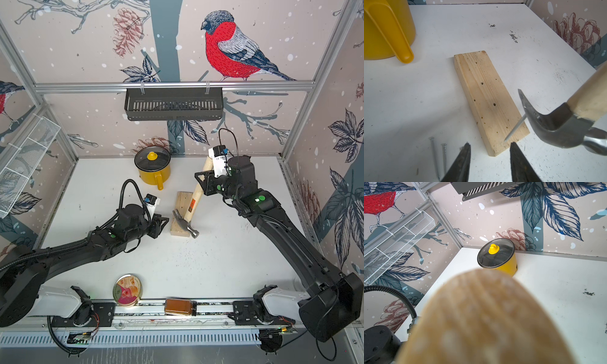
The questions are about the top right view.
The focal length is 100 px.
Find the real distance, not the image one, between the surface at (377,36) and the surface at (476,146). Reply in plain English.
The 3D distance between the surface at (377,36) and the surface at (476,146) comes to 252 mm.
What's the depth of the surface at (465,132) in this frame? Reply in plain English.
Relative to the camera, the surface at (465,132) sits at a depth of 199 mm.
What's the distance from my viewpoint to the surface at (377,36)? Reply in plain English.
The surface at (377,36) sits 185 mm from the camera.
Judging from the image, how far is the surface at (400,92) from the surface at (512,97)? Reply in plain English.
The straight-line distance between the surface at (400,92) and the surface at (512,97) is 240 mm.
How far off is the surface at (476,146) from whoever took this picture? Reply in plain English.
From where the picture was taken, the surface at (476,146) is about 193 mm away.
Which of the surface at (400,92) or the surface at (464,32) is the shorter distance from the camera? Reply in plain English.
In the comparison between the surface at (400,92) and the surface at (464,32), the closer to the camera is the surface at (400,92).
